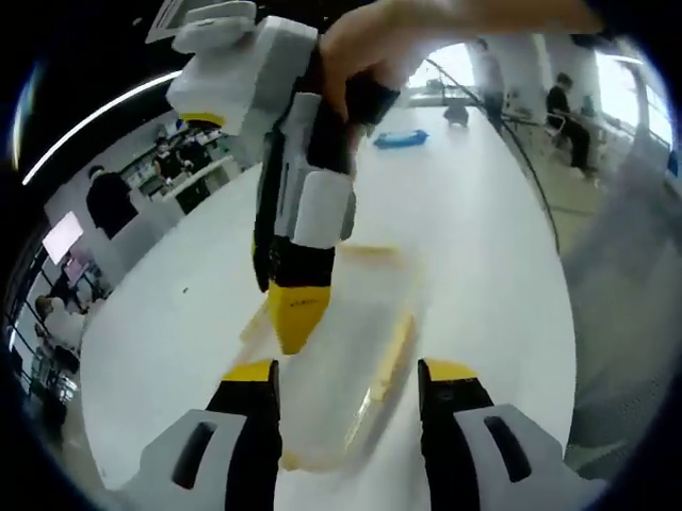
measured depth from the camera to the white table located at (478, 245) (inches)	10.6
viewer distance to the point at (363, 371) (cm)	19.9
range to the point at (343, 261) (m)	0.322
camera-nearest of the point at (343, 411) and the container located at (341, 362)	point at (343, 411)
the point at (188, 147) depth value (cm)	293.7
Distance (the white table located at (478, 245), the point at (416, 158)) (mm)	375
